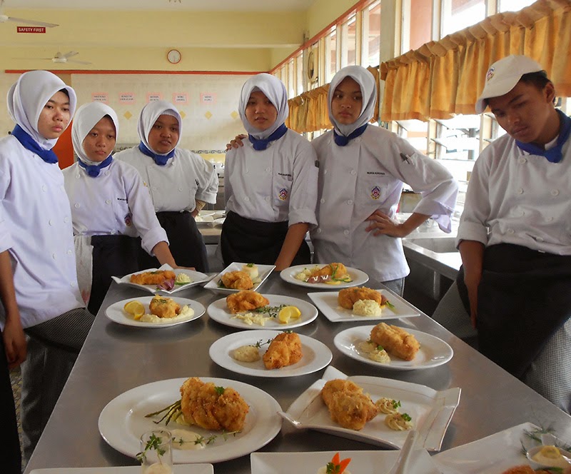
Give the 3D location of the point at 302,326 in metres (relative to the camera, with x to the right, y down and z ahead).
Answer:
(0.05, 0.27, 1.51)

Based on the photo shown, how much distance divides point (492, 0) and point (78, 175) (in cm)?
298

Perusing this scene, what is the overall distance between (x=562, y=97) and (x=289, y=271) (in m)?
1.70

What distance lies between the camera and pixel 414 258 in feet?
10.3

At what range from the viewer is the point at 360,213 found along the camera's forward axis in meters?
2.54

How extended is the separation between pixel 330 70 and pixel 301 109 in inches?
34.5

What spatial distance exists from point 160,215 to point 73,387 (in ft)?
6.54

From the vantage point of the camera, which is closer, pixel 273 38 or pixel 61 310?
pixel 61 310

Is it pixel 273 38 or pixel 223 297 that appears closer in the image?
pixel 223 297

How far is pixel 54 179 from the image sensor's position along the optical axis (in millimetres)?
2168

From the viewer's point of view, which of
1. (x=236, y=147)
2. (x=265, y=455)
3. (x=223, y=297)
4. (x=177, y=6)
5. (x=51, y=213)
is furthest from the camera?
(x=177, y=6)

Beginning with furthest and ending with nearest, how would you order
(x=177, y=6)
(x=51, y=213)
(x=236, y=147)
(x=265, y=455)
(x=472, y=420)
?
(x=177, y=6)
(x=236, y=147)
(x=51, y=213)
(x=472, y=420)
(x=265, y=455)

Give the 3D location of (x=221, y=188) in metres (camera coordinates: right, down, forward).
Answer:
(-0.98, -0.75, 7.67)

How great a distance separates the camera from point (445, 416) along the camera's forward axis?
930mm

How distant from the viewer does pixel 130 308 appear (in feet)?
5.07

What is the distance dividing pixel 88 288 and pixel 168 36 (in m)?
6.34

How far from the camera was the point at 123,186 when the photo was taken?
2570 mm

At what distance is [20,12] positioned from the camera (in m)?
7.44

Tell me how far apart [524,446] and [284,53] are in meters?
9.02

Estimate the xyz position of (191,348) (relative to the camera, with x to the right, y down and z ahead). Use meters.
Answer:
(-0.25, 0.30, 1.34)

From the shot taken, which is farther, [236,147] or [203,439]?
[236,147]

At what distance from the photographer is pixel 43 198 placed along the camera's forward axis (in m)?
2.08

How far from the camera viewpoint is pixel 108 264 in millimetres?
2381
